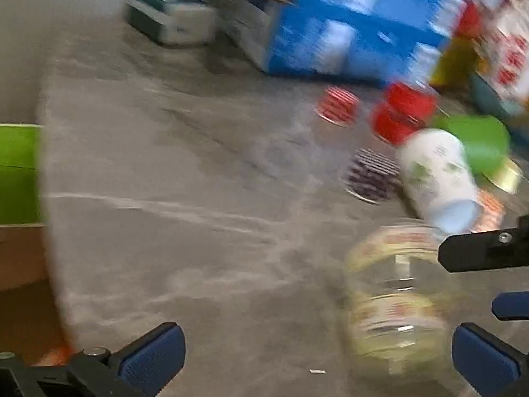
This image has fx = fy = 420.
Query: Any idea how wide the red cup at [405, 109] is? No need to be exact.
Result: 6 centimetres
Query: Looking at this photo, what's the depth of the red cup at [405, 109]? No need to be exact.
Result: 45 centimetres
